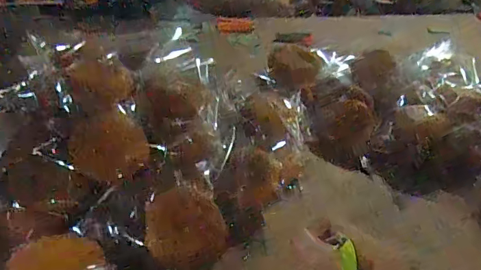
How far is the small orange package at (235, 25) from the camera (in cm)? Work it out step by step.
Endpoints: (216, 24), (254, 26)
True size ~ 9.3 cm
Apparent size = sqrt((254 - 216)**2 + (26 - 24)**2) = 38 px
Focal length ~ 430 px
Depth = focal length * true size / apparent size = 430 * 9.3 / 38 = 105.2 cm
